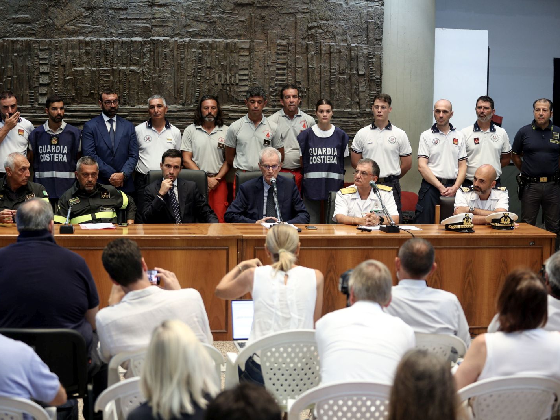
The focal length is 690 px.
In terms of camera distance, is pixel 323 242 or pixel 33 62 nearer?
pixel 323 242

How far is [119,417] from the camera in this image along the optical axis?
2548 mm

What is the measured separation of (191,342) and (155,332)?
118 millimetres

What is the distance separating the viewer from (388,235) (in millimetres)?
5180

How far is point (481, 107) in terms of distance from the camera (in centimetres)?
738

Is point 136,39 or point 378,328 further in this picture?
point 136,39

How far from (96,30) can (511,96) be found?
19.1ft

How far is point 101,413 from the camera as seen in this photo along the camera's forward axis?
10.7ft

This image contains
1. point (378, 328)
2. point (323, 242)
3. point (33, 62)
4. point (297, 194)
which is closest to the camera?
point (378, 328)

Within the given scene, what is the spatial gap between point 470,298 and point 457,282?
0.52 feet

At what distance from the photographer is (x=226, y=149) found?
293 inches

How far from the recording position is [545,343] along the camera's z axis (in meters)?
2.64

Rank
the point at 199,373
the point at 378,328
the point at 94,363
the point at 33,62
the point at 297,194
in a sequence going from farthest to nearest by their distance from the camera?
the point at 33,62, the point at 297,194, the point at 94,363, the point at 378,328, the point at 199,373

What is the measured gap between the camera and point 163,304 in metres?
2.98

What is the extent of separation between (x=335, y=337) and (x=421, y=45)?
21.2ft

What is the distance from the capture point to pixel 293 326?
331 cm

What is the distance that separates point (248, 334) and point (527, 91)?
748cm

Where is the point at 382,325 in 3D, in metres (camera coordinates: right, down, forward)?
(0.39, 0.45, 2.67)

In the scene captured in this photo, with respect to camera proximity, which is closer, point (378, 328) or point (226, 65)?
point (378, 328)

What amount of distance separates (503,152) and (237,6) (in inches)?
136

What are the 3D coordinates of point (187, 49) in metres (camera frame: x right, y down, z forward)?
(-1.08, -1.86, 8.00)

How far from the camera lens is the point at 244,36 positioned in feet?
26.5

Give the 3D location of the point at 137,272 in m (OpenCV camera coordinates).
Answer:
(-0.63, 0.28, 3.04)
